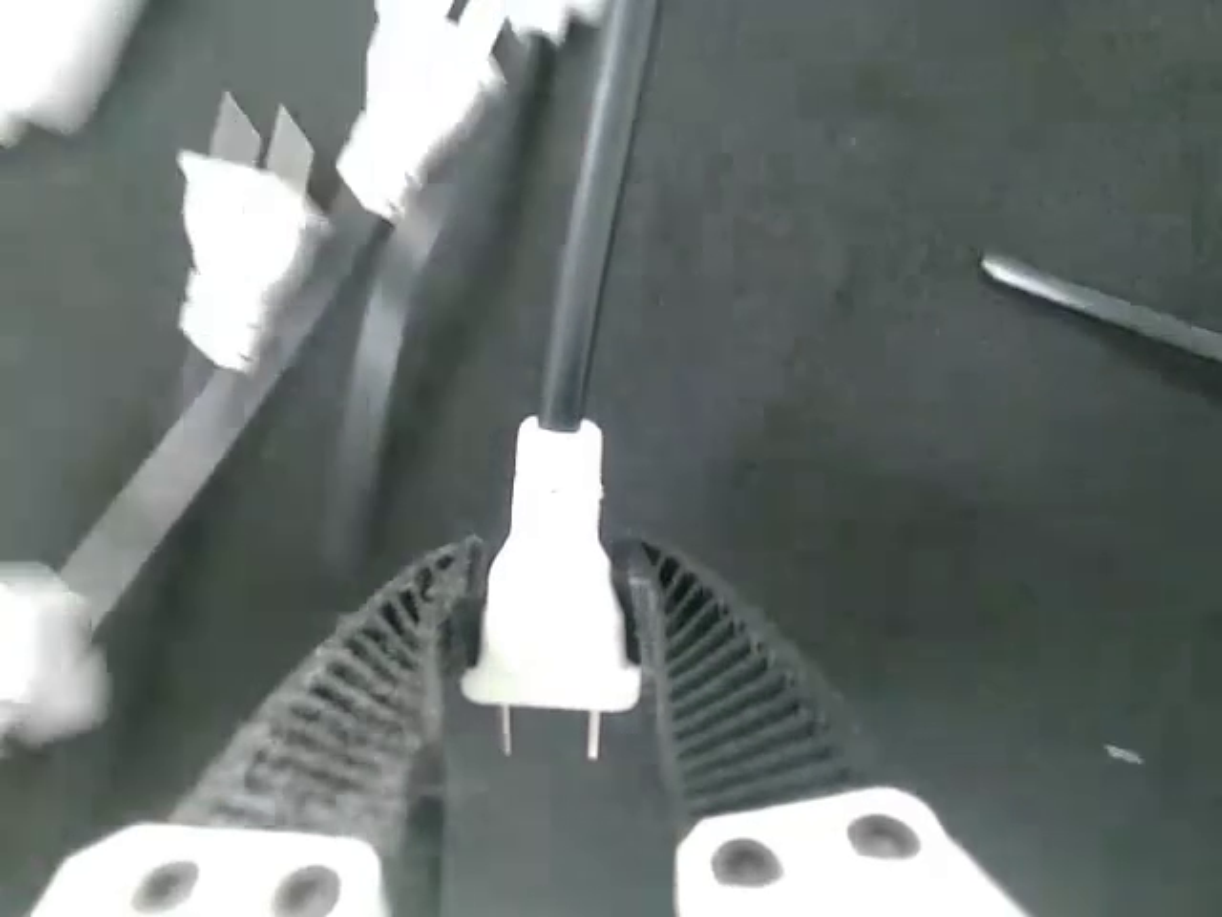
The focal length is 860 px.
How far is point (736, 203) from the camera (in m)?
0.17
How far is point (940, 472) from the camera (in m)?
0.16
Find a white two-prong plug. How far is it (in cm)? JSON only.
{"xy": [554, 650], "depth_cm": 11.5}
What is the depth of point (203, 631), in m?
0.18
